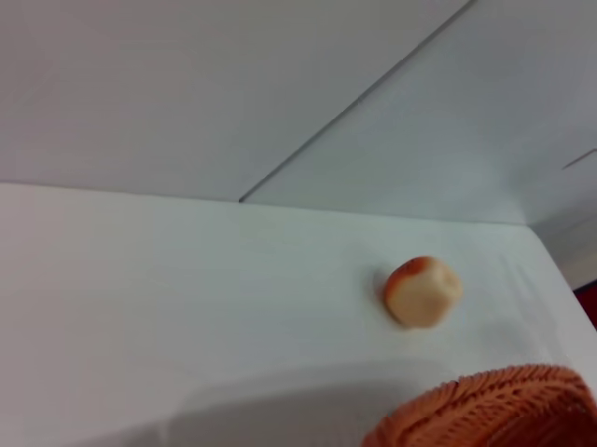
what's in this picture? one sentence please a small roundish item, pale with a reddish-brown edge, sits on a white surface against whitish-grey panels, with part of something reddish-brown and ridged in the bottom right corner.
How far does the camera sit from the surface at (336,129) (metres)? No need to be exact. ~0.38 m
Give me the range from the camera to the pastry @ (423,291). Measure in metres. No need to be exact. ~0.45 m
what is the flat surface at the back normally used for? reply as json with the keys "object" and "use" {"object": "flat white surface", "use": "putting things on"}
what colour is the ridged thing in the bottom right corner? reddish-brown
